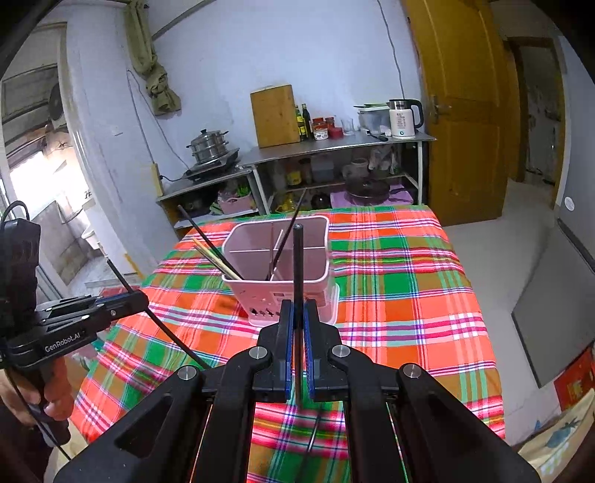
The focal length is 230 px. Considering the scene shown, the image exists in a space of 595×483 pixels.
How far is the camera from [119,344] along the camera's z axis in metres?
0.37

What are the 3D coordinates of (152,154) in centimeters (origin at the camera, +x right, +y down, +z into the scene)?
(-102.4, -68.0, 129.4)

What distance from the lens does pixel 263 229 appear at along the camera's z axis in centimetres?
35.4

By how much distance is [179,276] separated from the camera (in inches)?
20.32

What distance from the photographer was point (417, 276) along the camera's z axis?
0.35m

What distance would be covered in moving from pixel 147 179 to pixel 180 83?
2.788ft

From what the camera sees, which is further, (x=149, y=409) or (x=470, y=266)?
(x=470, y=266)

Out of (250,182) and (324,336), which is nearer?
(324,336)

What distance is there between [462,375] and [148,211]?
1693 millimetres

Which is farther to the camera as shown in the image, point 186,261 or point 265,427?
point 186,261

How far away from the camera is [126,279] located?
1805 millimetres

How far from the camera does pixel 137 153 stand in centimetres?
115.1

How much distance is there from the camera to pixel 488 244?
1.25m

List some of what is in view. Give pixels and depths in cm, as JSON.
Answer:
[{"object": "black chopstick", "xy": [298, 268], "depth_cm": 11.1}]

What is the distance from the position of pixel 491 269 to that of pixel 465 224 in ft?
1.70

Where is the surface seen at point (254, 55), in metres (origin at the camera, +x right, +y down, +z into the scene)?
(-0.297, -1.408, 1.194)

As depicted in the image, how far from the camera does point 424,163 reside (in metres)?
1.30

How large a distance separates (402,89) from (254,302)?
178.8cm
